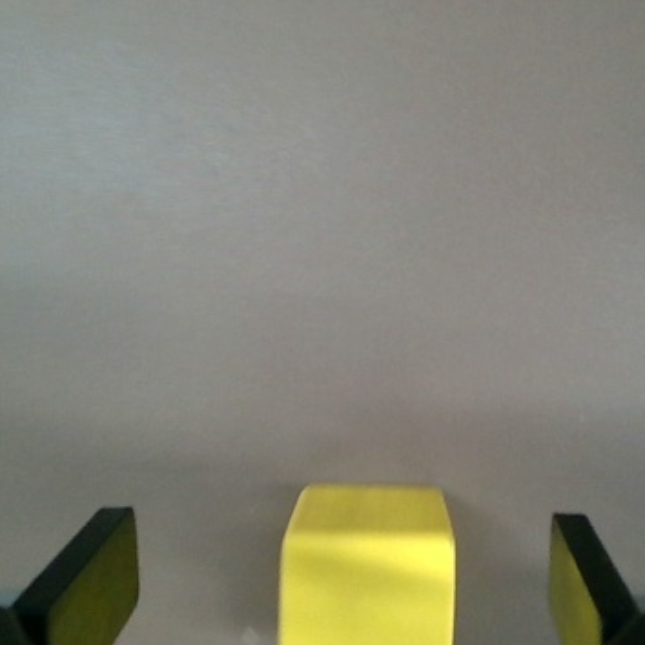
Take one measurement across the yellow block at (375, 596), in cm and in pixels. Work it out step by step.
True size ≈ 4.8 cm
Endpoints: (279, 596), (454, 596)
Size in pixels = 454 − 279 = 175 px
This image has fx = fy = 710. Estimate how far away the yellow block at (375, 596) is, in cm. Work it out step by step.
Depth = focal length × true size / size in pixels = 710 × 4.8 / 175 = 19.5 cm
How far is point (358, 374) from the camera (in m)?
0.250
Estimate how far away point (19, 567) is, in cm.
25.0
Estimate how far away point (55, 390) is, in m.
0.251
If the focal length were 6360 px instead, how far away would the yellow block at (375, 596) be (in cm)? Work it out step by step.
Depth = focal length × true size / size in pixels = 6360 × 4.8 / 175 = 174.4 cm
